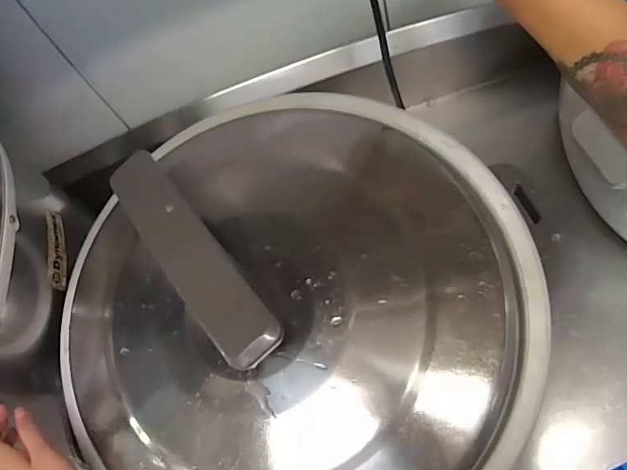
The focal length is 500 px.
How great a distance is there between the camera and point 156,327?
1.227 feet

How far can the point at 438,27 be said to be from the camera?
614 mm

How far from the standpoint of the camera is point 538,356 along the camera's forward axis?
1.101 feet

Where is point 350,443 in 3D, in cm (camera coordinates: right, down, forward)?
(2.3, 13.9, 31.3)

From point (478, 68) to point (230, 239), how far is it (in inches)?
24.57

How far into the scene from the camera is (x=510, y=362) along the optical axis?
326mm

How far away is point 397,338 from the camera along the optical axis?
1.071 ft

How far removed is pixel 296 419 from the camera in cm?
32.2

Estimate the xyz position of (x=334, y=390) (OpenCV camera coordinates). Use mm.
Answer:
(13, 103, 323)

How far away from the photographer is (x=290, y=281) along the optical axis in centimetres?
35.2

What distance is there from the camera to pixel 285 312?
1.132 ft

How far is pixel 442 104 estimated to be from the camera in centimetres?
74.7

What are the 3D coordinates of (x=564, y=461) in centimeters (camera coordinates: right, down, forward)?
(43.2, 40.3, 73.6)
